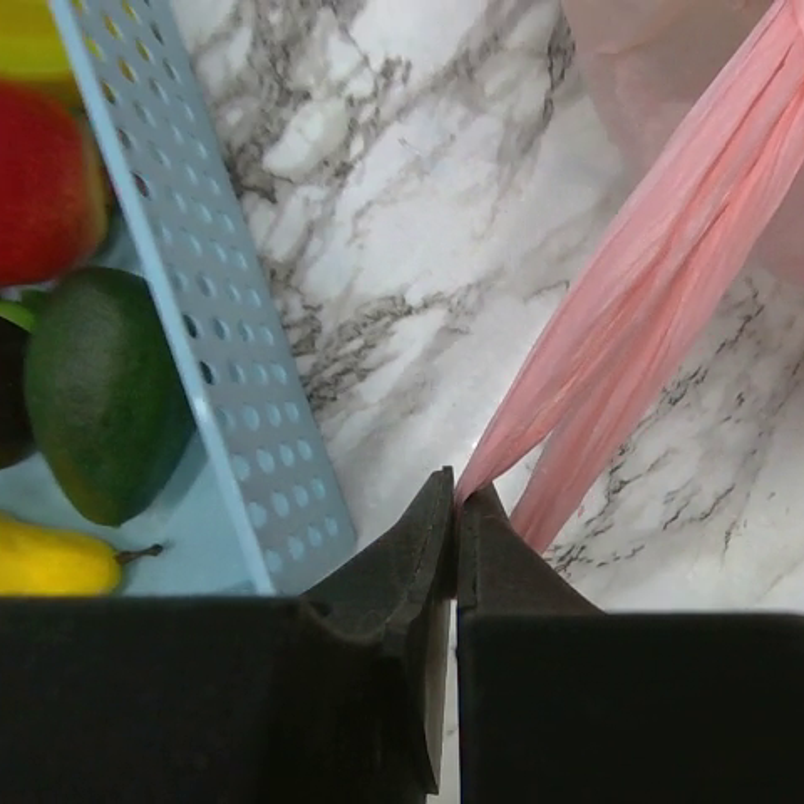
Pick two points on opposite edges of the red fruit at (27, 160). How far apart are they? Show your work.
Actual span ≈ 6.6 cm
Edges: (27, 87), (27, 282)
Apparent span = 282 − 87 = 195 px
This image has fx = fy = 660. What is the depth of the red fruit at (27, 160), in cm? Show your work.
Depth = focal length × actual span / apparent span = 660 × 6.6 / 195 = 22.3 cm
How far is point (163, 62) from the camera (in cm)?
23.9
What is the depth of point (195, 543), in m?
0.276
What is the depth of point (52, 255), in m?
0.232
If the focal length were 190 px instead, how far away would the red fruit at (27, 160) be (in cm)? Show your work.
Depth = focal length × actual span / apparent span = 190 × 6.6 / 195 = 6.4 cm
